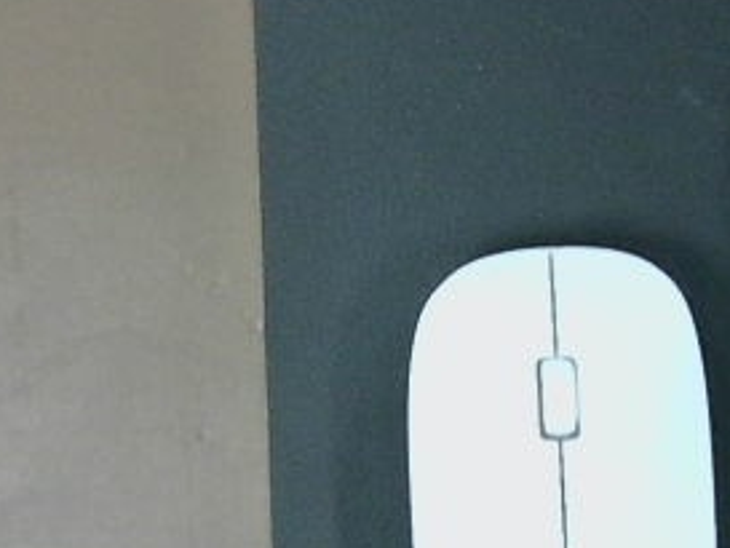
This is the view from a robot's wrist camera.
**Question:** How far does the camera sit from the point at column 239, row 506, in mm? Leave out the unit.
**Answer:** 262

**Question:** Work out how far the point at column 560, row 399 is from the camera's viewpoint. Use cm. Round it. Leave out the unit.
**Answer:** 23

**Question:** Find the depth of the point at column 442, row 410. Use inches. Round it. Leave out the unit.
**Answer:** 9

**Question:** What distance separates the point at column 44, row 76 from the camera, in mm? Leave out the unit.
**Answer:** 254

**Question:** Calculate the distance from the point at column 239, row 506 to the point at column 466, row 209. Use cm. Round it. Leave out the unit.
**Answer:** 8

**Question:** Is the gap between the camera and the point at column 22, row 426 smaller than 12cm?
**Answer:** no

